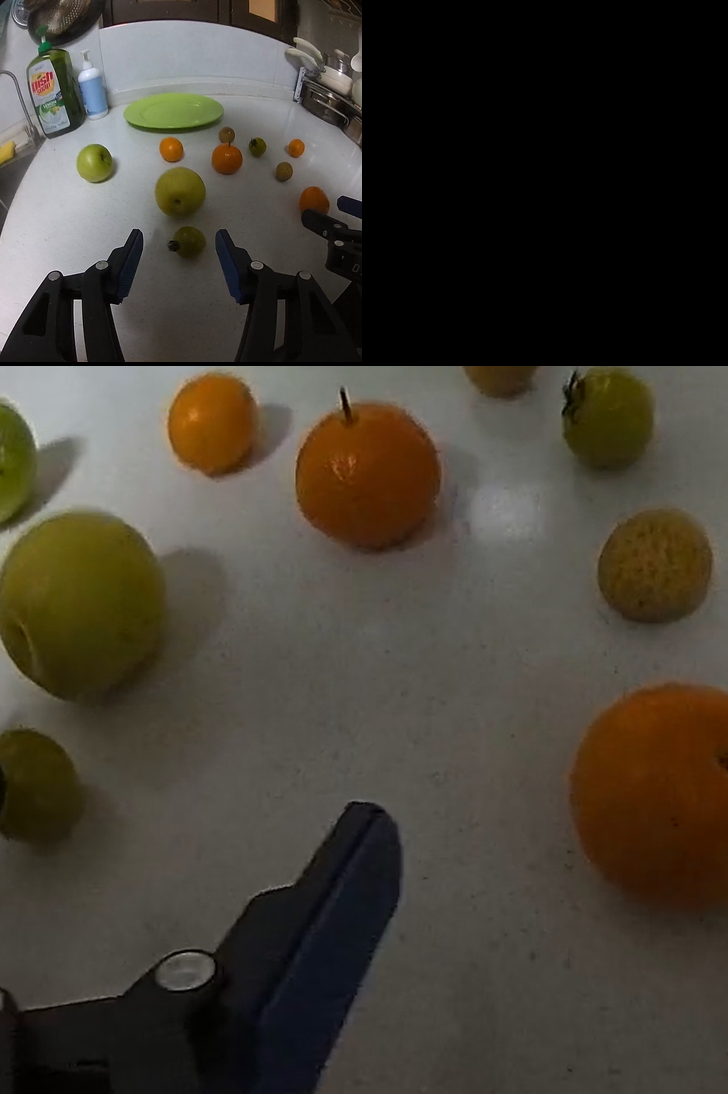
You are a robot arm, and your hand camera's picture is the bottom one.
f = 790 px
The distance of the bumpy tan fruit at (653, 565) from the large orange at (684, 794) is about 0.067 m.
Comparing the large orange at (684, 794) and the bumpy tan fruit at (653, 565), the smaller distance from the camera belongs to the large orange.
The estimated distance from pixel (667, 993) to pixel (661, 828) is 0.038 m.
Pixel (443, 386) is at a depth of 0.263 m.
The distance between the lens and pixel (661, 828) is 0.122 m.
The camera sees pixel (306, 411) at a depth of 0.275 m.
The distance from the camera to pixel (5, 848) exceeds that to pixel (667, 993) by 0.068 m.
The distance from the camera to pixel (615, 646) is 0.181 m.
